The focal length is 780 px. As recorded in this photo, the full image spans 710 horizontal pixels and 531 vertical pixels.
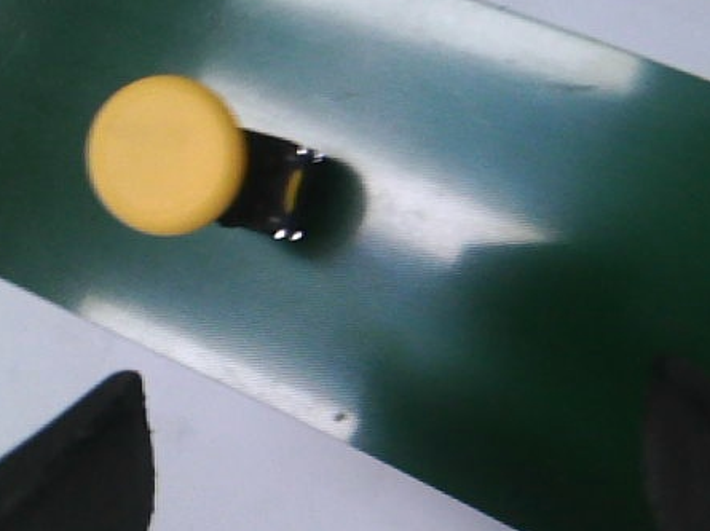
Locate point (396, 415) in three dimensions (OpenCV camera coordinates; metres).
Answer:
(0.013, 0.046, 0.247)

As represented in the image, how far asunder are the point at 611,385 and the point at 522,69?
99 mm

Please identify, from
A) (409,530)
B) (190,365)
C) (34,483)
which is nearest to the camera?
(34,483)

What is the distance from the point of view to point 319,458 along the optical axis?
12.79 inches

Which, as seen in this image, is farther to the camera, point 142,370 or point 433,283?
point 142,370

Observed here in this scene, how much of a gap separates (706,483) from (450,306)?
150 mm

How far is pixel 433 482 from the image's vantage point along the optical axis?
0.24 meters

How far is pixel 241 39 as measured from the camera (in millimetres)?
257

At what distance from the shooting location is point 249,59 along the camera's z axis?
0.26 m

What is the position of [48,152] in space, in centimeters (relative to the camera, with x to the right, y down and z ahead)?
(-10.4, -3.9, 27.2)

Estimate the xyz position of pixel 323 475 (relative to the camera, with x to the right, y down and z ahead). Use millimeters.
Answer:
(-13, 84, 325)

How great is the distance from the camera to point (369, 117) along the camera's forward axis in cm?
24.8

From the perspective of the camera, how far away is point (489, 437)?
242 millimetres

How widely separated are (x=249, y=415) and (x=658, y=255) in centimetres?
17.9

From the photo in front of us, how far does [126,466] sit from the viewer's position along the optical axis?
10.5 centimetres

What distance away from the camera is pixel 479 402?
0.24 meters

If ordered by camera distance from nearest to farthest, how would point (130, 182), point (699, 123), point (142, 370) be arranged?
point (130, 182), point (699, 123), point (142, 370)

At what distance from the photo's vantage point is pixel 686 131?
0.23 metres

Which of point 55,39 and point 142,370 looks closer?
point 55,39

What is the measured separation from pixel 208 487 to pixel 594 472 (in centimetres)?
16.7

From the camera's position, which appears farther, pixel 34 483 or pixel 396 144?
pixel 396 144

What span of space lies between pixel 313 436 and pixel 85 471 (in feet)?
0.78

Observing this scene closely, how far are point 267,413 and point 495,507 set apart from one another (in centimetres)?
11.9
